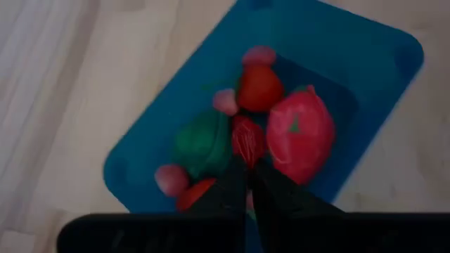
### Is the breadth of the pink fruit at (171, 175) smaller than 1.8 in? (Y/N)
Y.

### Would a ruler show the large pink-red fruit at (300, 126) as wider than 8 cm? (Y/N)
N.

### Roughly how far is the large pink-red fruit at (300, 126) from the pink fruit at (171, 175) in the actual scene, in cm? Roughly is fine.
10 cm.

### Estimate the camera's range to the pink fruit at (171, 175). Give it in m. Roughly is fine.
0.17 m.

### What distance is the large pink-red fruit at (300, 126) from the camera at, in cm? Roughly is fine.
15 cm.

